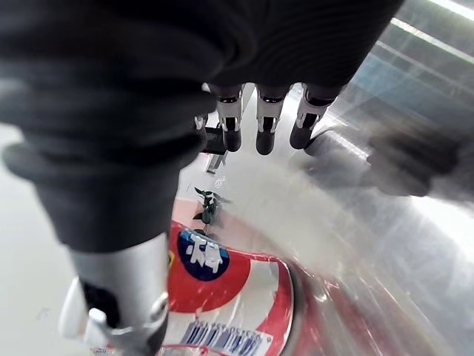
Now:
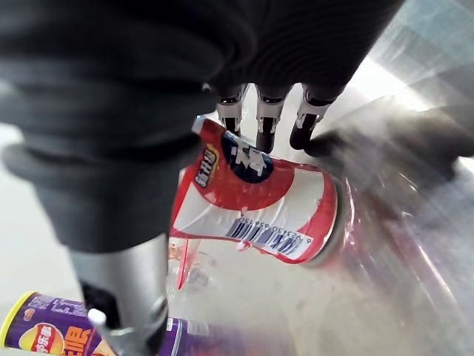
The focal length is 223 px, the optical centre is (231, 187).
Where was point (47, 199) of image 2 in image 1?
on the gripper
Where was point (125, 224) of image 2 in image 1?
on the gripper
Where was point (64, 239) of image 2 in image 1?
on the gripper
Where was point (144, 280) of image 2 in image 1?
on the gripper
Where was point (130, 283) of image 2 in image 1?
on the gripper
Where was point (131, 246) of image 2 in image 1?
on the gripper
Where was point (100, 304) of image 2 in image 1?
on the gripper
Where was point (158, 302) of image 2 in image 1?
on the gripper
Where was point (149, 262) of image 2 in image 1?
on the gripper
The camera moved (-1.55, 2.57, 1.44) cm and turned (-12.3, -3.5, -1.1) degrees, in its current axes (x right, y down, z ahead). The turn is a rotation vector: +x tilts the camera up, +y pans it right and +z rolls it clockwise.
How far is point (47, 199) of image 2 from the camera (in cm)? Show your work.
In image 1: it moves with the camera, so can't triangulate
Depth ≈ 5.5 cm
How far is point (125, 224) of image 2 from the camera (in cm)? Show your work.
In image 1: it moves with the camera, so can't triangulate
Depth ≈ 6.0 cm
